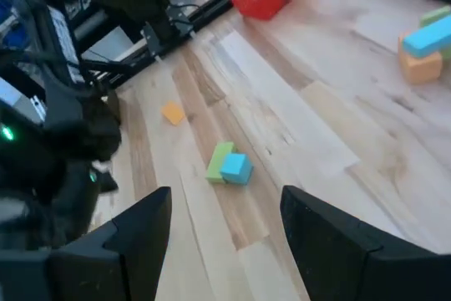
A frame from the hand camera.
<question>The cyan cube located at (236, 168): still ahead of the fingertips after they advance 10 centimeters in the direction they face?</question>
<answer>Yep</answer>
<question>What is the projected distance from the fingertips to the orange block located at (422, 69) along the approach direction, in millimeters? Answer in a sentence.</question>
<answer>In the pointing direction, the distance still to close between the jaws and the orange block located at (422, 69) is 230 millimeters.</answer>
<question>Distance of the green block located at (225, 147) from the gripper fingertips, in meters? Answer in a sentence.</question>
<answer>The green block located at (225, 147) is located 0.292 meters from the end effector's fingertips.</answer>
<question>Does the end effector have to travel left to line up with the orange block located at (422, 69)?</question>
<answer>Nope</answer>
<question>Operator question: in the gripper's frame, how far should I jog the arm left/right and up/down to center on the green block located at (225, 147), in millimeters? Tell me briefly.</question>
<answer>Shift 23 millimeters right and 78 millimeters down.</answer>
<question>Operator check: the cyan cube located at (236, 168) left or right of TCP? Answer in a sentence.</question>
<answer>With the gripper as reference, the cyan cube located at (236, 168) sits to the right.</answer>
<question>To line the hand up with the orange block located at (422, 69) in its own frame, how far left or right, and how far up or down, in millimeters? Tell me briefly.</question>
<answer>Shift 243 millimeters right and 36 millimeters up.</answer>
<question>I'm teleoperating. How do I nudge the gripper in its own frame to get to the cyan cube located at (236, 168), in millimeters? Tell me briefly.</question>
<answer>Move 33 millimeters right, 87 millimeters down and 225 millimeters forward.</answer>
